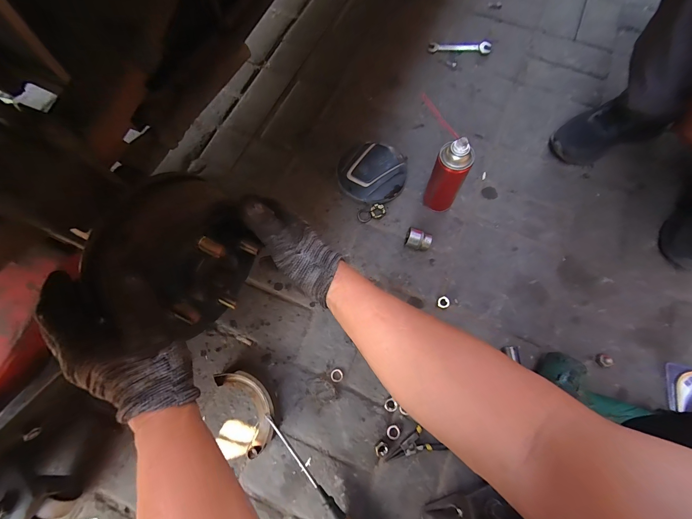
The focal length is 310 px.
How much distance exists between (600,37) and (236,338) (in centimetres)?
120.3

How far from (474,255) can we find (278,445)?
0.490 m

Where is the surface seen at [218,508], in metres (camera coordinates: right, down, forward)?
(-0.090, 0.175, 0.215)

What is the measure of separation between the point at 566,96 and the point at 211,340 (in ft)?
3.126

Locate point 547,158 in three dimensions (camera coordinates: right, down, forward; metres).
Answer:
(0.445, -0.222, 0.674)

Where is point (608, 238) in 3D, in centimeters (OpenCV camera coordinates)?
(53.6, -4.2, 62.4)

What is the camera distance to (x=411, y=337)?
0.270 meters

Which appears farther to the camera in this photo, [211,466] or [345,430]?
[345,430]

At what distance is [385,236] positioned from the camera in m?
0.619

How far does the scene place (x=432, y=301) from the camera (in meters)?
0.574

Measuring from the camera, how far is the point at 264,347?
0.552 m

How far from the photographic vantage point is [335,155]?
0.675 metres

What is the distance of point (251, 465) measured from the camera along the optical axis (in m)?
0.492

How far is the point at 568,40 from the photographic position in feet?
2.587

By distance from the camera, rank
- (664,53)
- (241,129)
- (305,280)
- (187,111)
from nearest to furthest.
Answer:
(305,280) → (187,111) → (664,53) → (241,129)

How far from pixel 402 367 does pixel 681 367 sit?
0.605 metres

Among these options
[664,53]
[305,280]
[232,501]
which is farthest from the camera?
[664,53]

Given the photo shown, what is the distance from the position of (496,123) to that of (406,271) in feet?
1.377

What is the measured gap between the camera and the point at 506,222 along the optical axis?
628 mm

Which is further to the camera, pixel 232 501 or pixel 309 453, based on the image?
pixel 309 453

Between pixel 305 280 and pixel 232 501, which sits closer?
pixel 232 501

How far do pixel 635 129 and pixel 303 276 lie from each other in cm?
74.9

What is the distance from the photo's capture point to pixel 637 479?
0.168 meters
